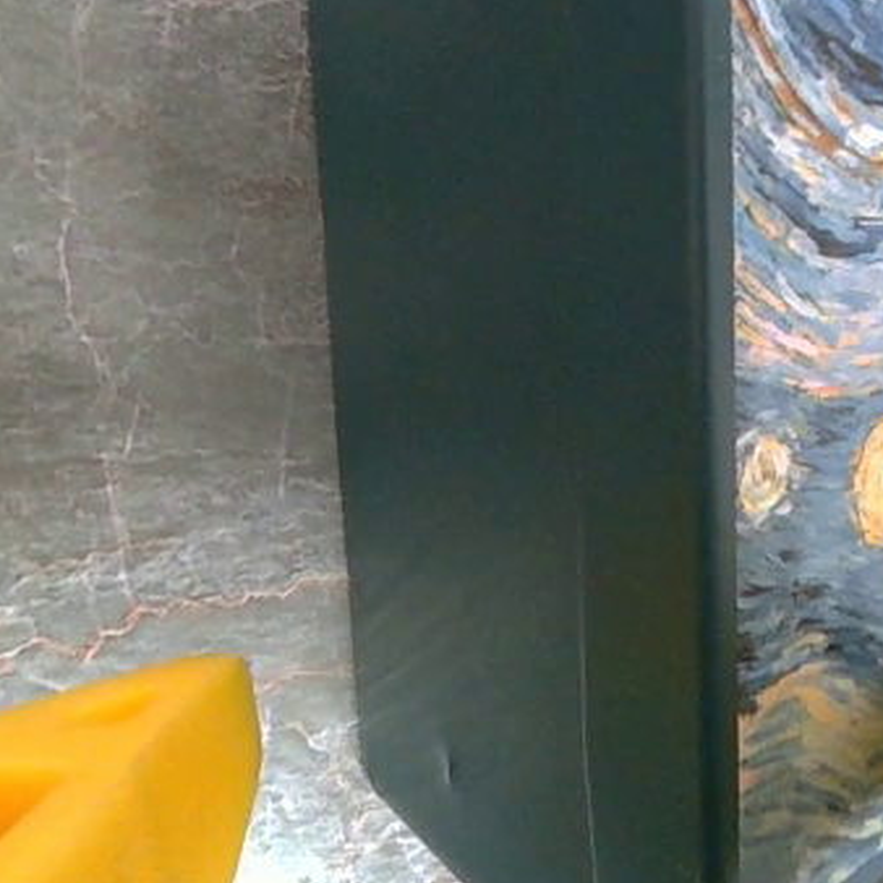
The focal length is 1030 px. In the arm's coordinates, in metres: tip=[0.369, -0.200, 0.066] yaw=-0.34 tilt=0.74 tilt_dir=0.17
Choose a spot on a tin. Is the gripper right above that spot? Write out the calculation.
Tin: at (526, 351)
Spot straight below the gripper: (577, 706)
Error right in the image ≈ -0.001 m
Error up in the image ≈ 0.033 m
Image right, in the arm's axes = (cos(yaw), sin(yaw)) = (cos(-0.34), sin(-0.34)) = (0.943, -0.333)
Image up, in the arm's axes = (-sin(yaw), cos(yaw)) = (0.333, 0.943)
Move = error right × image right + error up × image up = -0.001 × (0.943, -0.333) + 0.033 × (0.333, 0.943) = (0.010, 0.031) m
Goal = tip + move = (0.369, -0.200) + (0.010, 0.031) = (0.379, -0.169) m
Length of the move = √(0.010² + 0.031²) = 0.033 m
Lined up (within 0.02 m)? 0.033 ≥ 0.02, so no
